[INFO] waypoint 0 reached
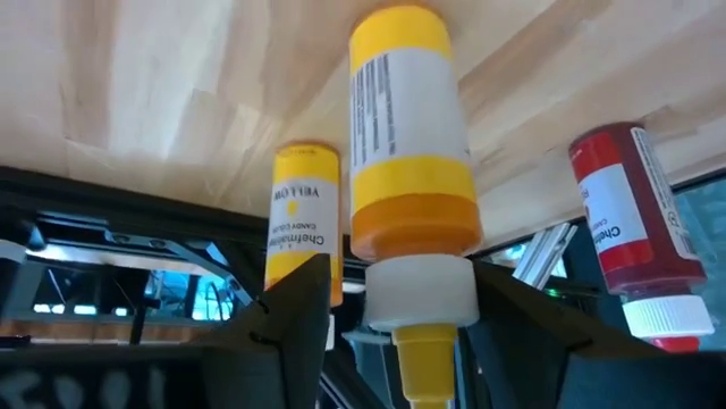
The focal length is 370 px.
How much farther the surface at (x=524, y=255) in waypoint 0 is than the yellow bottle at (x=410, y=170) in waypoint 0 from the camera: 23.0 centimeters.
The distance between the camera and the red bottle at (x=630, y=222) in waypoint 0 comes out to 15.6 centimeters.
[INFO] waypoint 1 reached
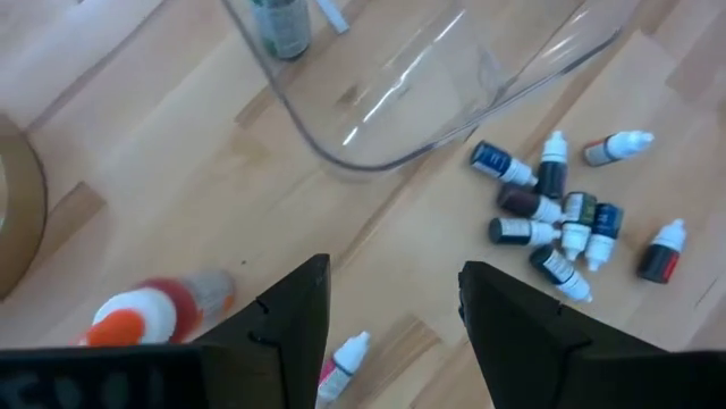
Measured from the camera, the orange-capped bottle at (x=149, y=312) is 13.7 centimeters away.
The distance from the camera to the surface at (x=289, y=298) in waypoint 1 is 7.5 centimeters.
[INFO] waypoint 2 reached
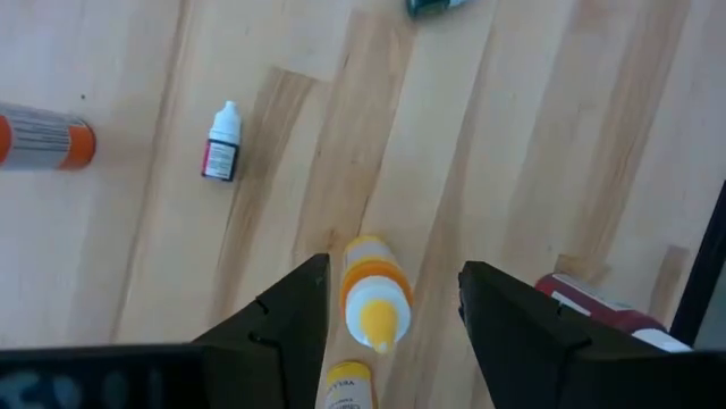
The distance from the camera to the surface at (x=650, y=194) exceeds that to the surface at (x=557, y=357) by 18.6 centimeters.
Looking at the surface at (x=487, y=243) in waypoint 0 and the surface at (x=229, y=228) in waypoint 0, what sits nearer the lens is the surface at (x=229, y=228) in waypoint 0.
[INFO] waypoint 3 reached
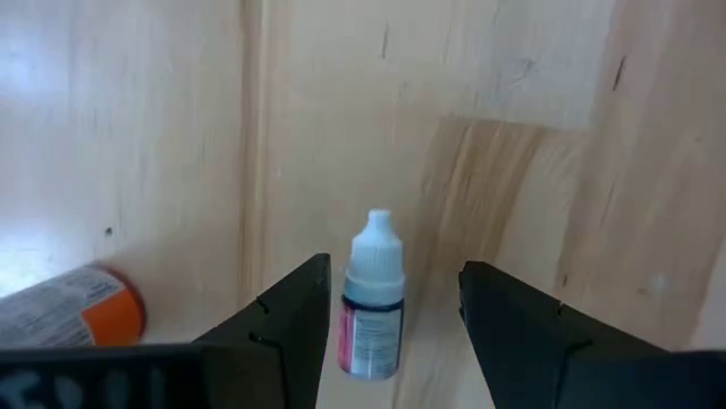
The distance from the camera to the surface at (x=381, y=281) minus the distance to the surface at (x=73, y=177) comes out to -2.0 centimeters.
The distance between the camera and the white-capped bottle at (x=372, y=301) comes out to 10.2 centimeters.
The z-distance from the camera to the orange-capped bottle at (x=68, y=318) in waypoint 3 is 10.5 centimeters.
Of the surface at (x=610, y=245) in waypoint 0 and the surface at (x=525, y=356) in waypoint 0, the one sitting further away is the surface at (x=610, y=245) in waypoint 0.
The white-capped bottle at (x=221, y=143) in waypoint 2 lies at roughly 21.7 centimeters from the camera.
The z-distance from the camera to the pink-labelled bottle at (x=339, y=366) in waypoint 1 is 22.8 centimeters.
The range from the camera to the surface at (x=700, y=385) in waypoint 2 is 4.0 centimeters.
